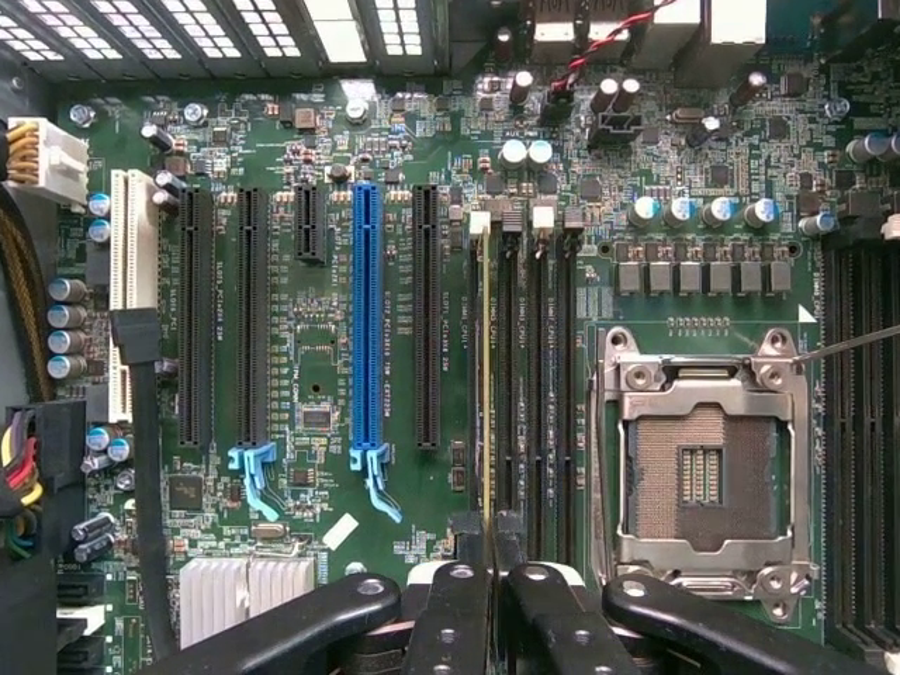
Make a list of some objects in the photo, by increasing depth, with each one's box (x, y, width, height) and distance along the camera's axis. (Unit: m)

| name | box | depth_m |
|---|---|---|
| black flat cable | [110, 308, 69, 352] | 0.180 |
| white power connector | [7, 117, 82, 90] | 0.184 |
| black flat cable | [56, 617, 31, 35] | 0.186 |
| silver heatsink | [180, 558, 135, 90] | 0.187 |
| green motherboard | [66, 56, 781, 619] | 0.193 |

